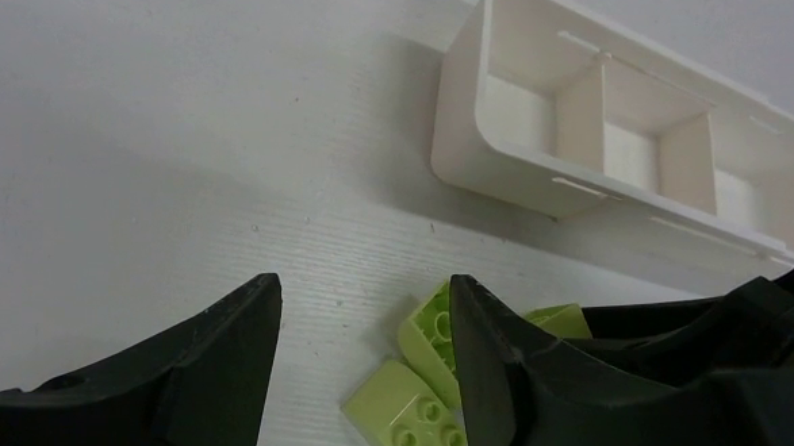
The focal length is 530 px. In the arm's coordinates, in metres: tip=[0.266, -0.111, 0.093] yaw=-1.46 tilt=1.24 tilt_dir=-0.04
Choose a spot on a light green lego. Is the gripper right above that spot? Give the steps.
Light green lego: pixel (418, 437)
Where the gripper would land: (296, 327)
Error right in the image ≈ 0.049 m
Error up in the image ≈ -0.045 m
Image right, in the arm's axes = (cos(yaw), sin(yaw)) = (cos(-1.46), sin(-1.46)) = (0.111, -0.994)
Image up, in the arm's axes = (-sin(yaw), cos(yaw)) = (0.994, 0.111)
Move = error right × image right + error up × image up = 0.049 × (0.111, -0.994) + (-0.045) × (0.994, 0.111) = (-0.039, -0.054) m
New position = tip + move = (0.266, -0.111) + (-0.039, -0.054) = (0.227, -0.165) m
Distance to move = √((-0.039)² + (-0.054)²) = 0.067 m
Lined up (within 0.02 m)? 0.067 ≥ 0.02, so no
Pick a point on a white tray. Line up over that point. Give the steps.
White tray: pixel (571, 119)
Where the gripper would land: (296, 327)
Error right in the image ≈ 0.150 m
Error up in the image ≈ 0.124 m
Image right, in the arm's axes = (cos(yaw), sin(yaw)) = (cos(-1.46), sin(-1.46)) = (0.111, -0.994)
Image up, in the arm's axes = (-sin(yaw), cos(yaw)) = (0.994, 0.111)
Move = error right × image right + error up × image up = 0.150 × (0.111, -0.994) + 0.124 × (0.994, 0.111) = (0.140, -0.135) m
New position = tip + move = (0.266, -0.111) + (0.140, -0.135) = (0.406, -0.246) m
Distance to move = √(0.140² + (-0.135)²) = 0.194 m
Lined up already (within 0.02 m)? 0.194 ≥ 0.02, so no
